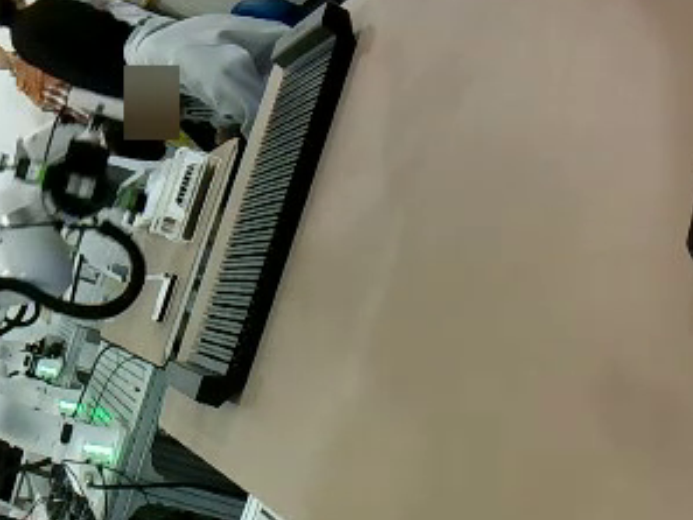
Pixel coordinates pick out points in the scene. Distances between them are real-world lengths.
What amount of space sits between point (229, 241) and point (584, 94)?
645 mm

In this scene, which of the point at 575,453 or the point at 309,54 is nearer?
the point at 575,453

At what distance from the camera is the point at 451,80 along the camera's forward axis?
0.704 m

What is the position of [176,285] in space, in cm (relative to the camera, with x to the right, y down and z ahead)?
(-43.1, 6.3, 209.4)

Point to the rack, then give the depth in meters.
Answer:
(274, 176), 1.004 meters

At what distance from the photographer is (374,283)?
2.301ft

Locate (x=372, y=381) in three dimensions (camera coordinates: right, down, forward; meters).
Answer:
(0.021, 0.093, 0.643)

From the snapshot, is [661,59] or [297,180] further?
[297,180]

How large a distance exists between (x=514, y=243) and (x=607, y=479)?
190mm

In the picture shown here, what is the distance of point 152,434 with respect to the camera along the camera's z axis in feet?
6.753

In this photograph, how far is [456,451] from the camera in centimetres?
51.0

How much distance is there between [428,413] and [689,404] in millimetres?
225

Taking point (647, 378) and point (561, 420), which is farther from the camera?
point (561, 420)

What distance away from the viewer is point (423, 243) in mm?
653

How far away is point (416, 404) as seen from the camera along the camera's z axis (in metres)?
0.572

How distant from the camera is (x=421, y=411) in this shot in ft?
1.853

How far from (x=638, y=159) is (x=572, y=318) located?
0.096 metres

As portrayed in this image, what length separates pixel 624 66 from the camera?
19.26 inches
